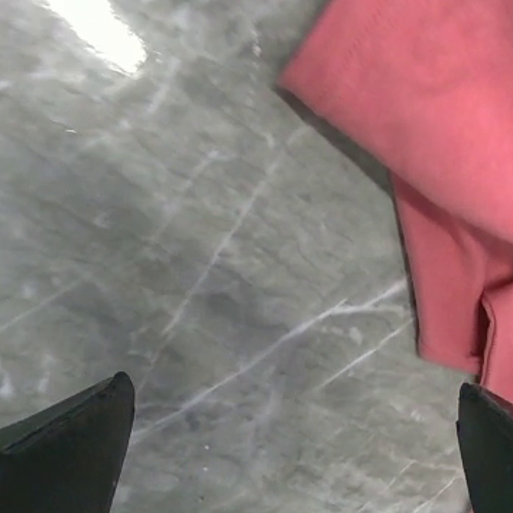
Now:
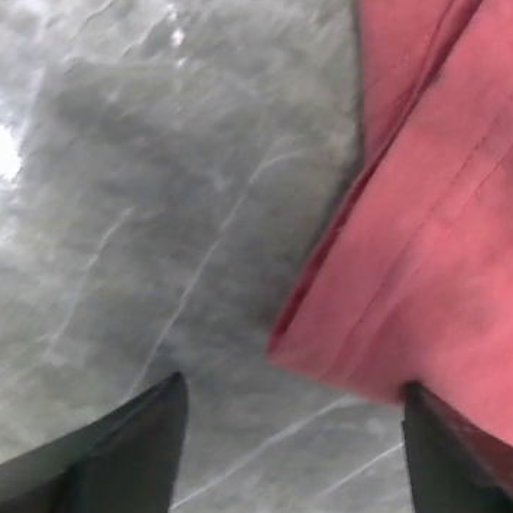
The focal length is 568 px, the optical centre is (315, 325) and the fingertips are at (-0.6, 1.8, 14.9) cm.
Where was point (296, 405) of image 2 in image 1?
[304, 309]
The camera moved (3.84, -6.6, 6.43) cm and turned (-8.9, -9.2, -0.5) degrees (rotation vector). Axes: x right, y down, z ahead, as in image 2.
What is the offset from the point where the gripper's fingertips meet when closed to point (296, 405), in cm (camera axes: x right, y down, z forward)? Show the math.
In image 1: (304, 309)
Lens distortion: small
With the camera's turn undone = (304, 309) rotated by (8.9, 9.2, 0.5) degrees = (397, 219)
Parallax in y = 219 - 405 = -186 px
Pixels from centre = 219 - 325 = -106 px
Depth = (focal length * move down - pixels from centre * move ahead) / parallax = (568 * (-6.6) - (-106) * 6.43) / (-186) = (-3748.8 - (-681.58)) / (-186) = -3067.22 / (-186) = 16.5 cm
Right of the camera = (x - centre x) * depth / focal length = (296 - 315) * 16.5 / 568 = -0.6 cm
Down from the camera = (y - centre y) * depth / focal length = (405 - 325) * 16.5 / 568 = 2.3 cm
From the fingertips = (right, down, depth) - fingertips = (-0.6, 2.3, 16.5) - (-0.6, 1.8, 14.9) = (0.0, 0.5, 1.6) cm
Between the fingers? maybe
